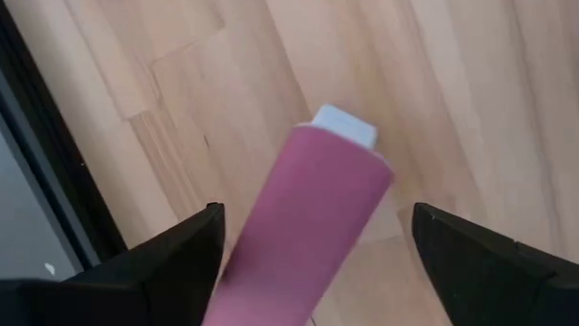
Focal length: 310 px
Query: How far is the pink stapler @ 301,230 from where the picture was taken?
Result: Roughly 3.0 inches.
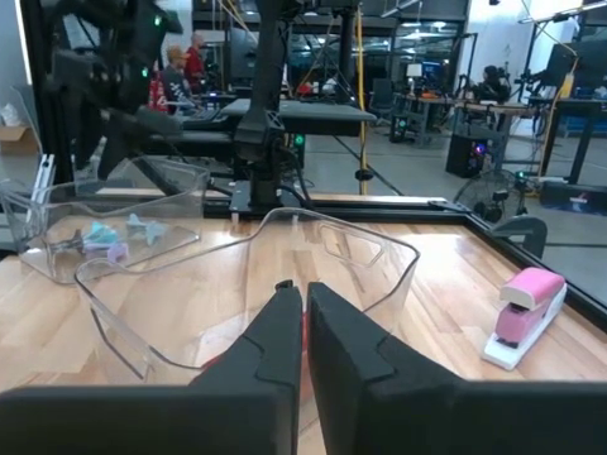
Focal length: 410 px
Query: How far is the point at 476,292 from where the picture was taken?
Result: Roughly 21.0 inches.
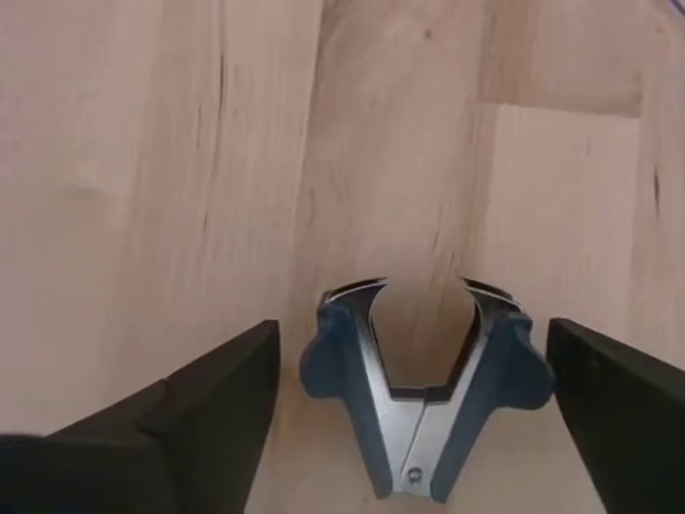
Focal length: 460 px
Query: How far is the blue-handled staple remover @ 394,423 from where the picture was taken?
Result: Roughly 3.8 inches.
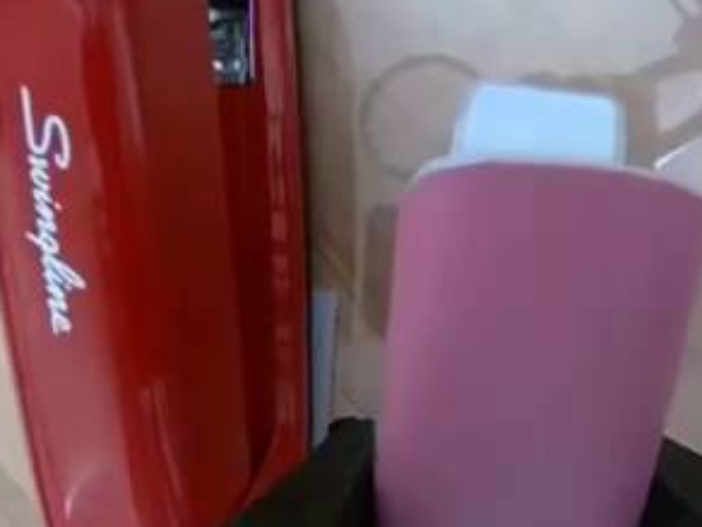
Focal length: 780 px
Query: How far is the glossy red stapler @ 131,222 from where the picture was taken?
Result: Roughly 4.8 inches.
